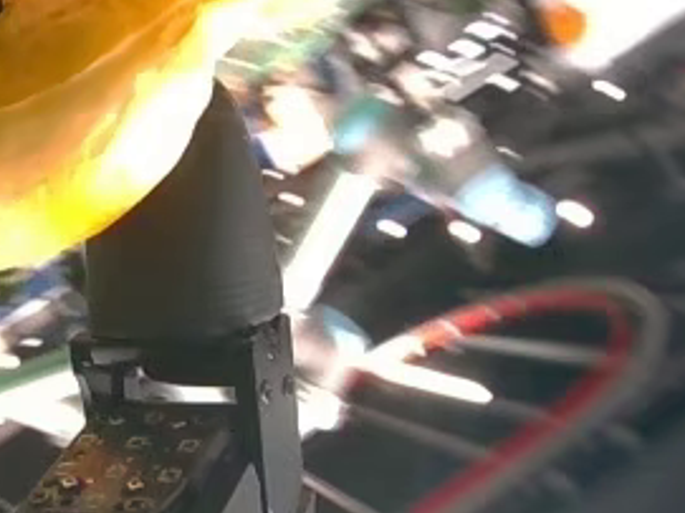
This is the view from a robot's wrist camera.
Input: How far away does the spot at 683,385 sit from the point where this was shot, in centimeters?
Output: ~425.1 centimeters
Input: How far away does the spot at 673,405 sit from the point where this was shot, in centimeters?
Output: ~416.4 centimeters
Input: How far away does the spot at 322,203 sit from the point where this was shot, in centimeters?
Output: ~161.7 centimeters
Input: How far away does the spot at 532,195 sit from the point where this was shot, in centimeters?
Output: ~128.6 centimeters
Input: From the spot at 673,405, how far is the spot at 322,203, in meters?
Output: ~2.960 meters
